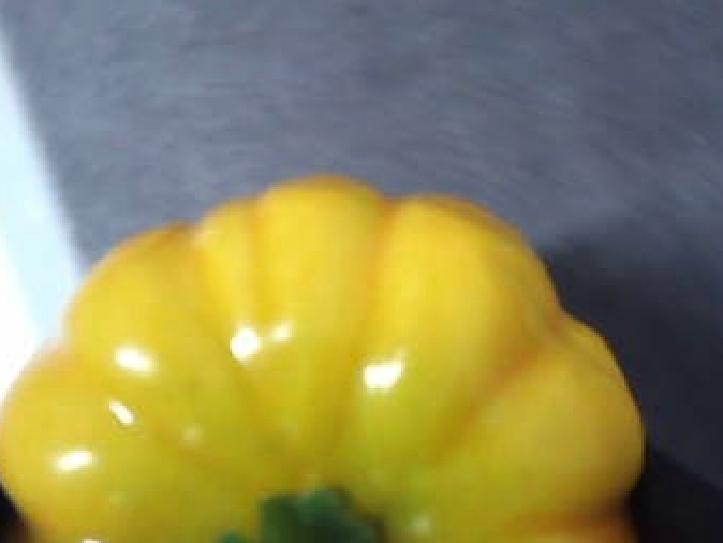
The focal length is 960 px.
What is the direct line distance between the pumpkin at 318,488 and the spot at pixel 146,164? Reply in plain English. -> They're about 13.3 cm apart.
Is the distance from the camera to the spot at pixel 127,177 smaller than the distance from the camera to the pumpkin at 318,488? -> no
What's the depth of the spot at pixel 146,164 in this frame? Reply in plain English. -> Somewhere near 22.1 cm.
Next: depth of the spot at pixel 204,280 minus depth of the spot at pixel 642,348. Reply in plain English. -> -9.4 cm.
